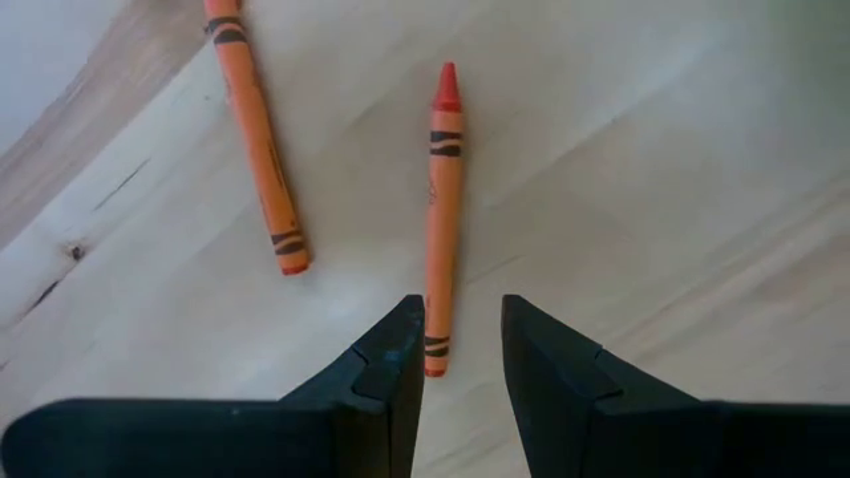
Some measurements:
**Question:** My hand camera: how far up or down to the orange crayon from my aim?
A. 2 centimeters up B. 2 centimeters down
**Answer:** A

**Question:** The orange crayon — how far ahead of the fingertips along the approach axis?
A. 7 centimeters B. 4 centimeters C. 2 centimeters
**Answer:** C

